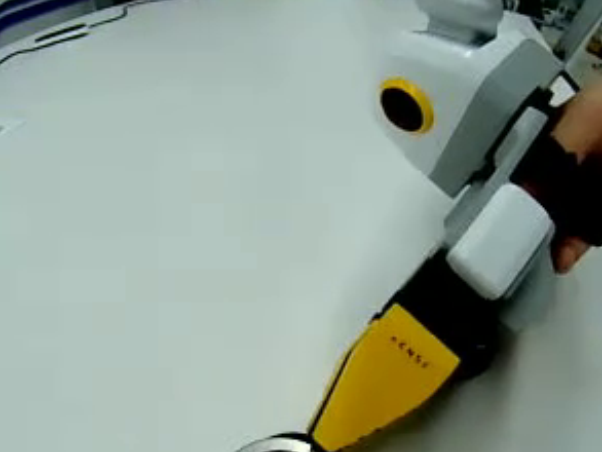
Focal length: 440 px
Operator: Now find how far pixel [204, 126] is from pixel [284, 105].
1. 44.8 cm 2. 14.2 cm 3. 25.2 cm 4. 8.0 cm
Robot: 4
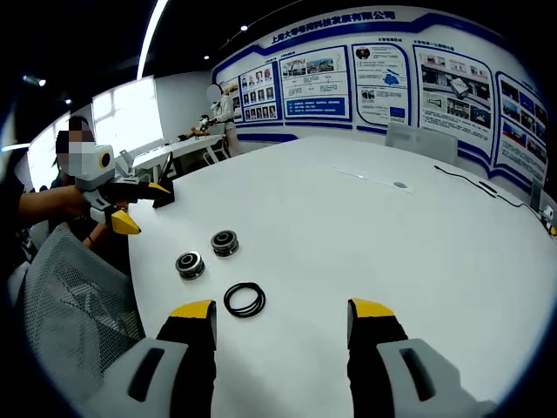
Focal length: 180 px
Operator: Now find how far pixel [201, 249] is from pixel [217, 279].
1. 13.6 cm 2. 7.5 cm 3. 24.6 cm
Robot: 2
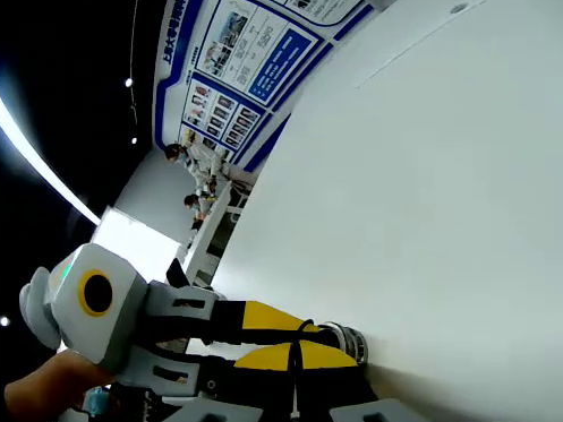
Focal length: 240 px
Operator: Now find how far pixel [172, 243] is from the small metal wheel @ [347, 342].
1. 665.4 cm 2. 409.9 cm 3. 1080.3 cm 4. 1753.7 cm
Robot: 2
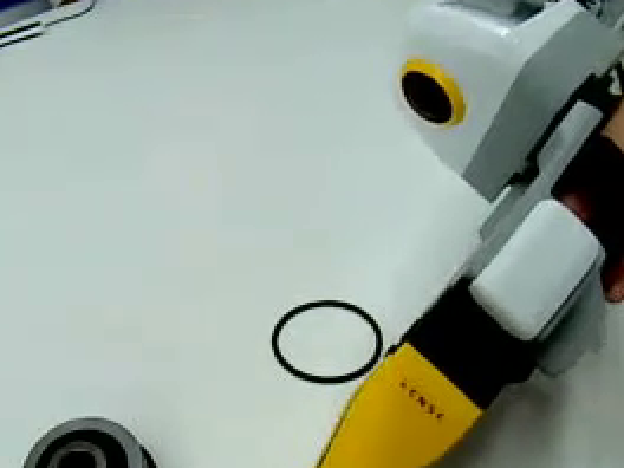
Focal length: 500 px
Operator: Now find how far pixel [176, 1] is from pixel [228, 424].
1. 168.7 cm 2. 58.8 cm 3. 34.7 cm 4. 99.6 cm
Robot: 4
